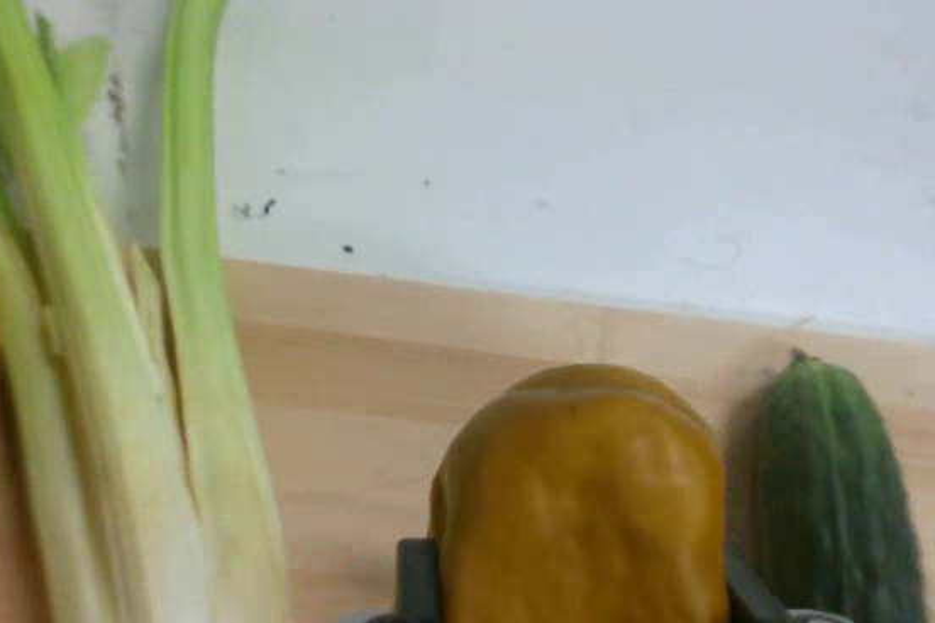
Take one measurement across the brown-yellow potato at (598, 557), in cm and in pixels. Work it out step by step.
Actual size ≈ 4.1 cm
Edges: (439, 567), (723, 550)
Size in pixels = √((723 − 439)² + (567 − 550)²) = 285 px
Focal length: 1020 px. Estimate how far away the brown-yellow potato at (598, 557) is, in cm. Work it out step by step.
Depth = focal length × actual size / size in pixels = 1020 × 4.1 / 285 = 14.7 cm
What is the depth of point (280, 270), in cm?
31.2
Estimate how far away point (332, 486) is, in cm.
29.3
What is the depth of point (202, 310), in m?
0.285
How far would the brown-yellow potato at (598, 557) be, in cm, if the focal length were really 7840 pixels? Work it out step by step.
Depth = focal length × actual size / size in pixels = 7840 × 4.1 / 285 = 112.8 cm
